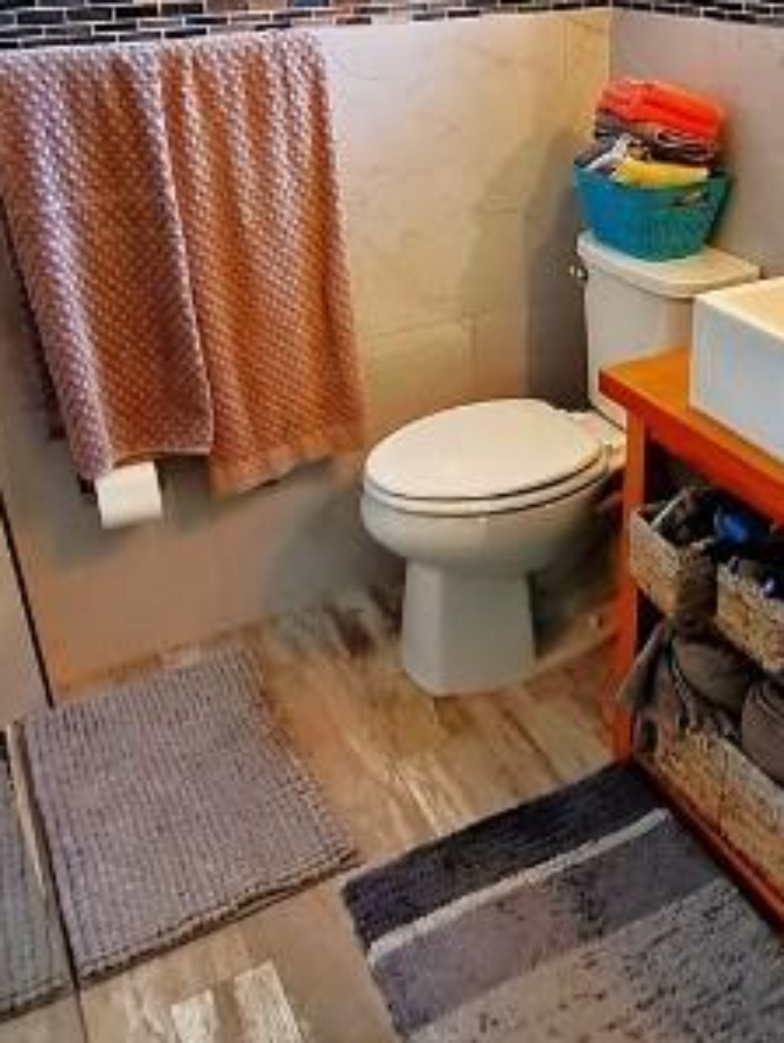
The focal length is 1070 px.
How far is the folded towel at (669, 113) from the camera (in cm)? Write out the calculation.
Opposite edges: (599, 97), (726, 120)
True span ≈ 22.3 cm
Span in the image = √((726 − 599)² + (120 − 97)²) = 129 px
Distance from the camera = focal length × true span ÷ span in the image = 1070 × 22.3 ÷ 129 = 185.0 cm
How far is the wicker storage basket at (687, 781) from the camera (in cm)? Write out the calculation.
Opposite edges: (710, 729), (710, 828)
True span ≈ 14.2 cm
Span in the image = 828 − 729 = 99 px
Distance from the camera = focal length × true span ÷ span in the image = 1070 × 14.2 ÷ 99 = 153.5 cm
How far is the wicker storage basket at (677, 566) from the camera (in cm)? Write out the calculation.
Opposite edges: (686, 488), (700, 626)
True span ≈ 18.9 cm
Span in the image = √((700 − 686)² + (626 − 488)²) = 139 px
Distance from the camera = focal length × true span ÷ span in the image = 1070 × 18.9 ÷ 139 = 145.5 cm
